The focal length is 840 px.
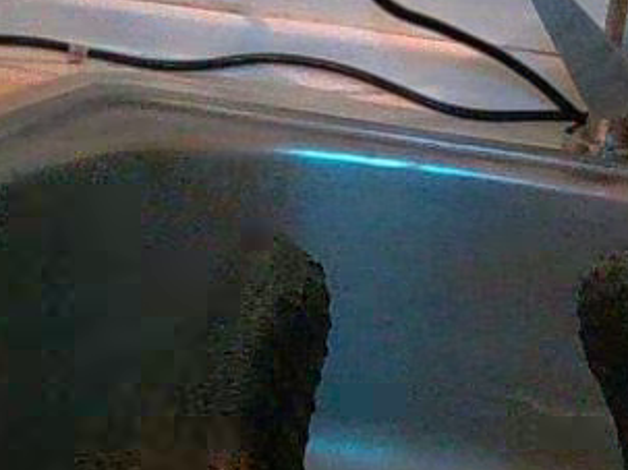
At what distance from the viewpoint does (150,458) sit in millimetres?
67

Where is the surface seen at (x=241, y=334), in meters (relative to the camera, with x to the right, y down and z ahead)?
(-0.007, 0.009, 0.080)

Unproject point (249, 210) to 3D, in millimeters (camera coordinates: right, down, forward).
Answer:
(-28, -12, 386)

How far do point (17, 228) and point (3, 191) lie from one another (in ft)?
0.051

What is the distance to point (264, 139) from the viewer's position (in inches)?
15.23

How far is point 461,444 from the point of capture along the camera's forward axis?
1.329ft

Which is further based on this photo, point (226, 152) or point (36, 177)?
point (226, 152)

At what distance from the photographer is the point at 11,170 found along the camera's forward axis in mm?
326

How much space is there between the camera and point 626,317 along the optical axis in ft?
0.297

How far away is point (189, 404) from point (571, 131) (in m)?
0.372

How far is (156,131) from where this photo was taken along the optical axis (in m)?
0.383

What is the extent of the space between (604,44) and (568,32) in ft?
0.053

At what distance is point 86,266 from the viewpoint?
357mm

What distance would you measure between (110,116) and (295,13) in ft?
0.415

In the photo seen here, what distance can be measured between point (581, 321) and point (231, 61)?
0.387 meters

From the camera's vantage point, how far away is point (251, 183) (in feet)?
1.258

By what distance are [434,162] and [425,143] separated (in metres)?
0.015

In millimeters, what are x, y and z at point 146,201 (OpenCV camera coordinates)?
(-71, -15, 370)

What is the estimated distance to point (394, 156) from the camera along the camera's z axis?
1.240ft
